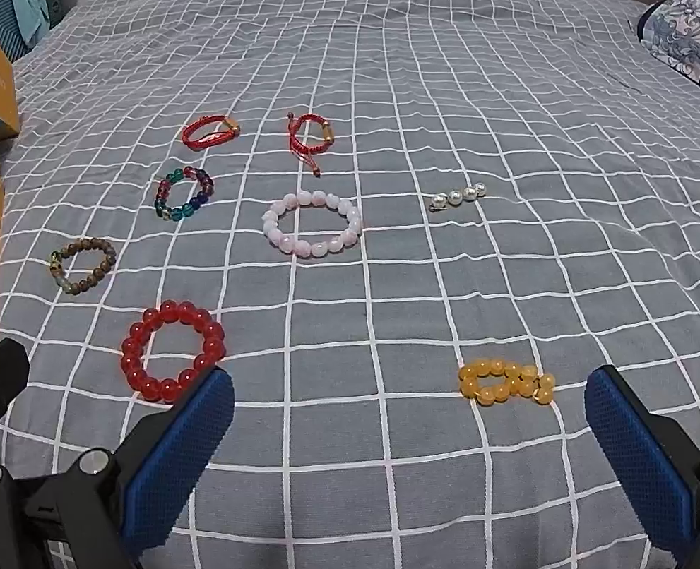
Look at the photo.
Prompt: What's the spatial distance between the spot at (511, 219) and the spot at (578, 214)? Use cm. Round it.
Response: 7 cm

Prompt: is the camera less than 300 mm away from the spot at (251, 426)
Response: Yes

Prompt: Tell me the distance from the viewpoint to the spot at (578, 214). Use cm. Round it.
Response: 34 cm

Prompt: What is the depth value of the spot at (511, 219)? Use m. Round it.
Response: 0.33 m

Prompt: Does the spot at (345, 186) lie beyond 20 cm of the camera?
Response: Yes

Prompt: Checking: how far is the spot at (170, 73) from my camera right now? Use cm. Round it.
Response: 61 cm

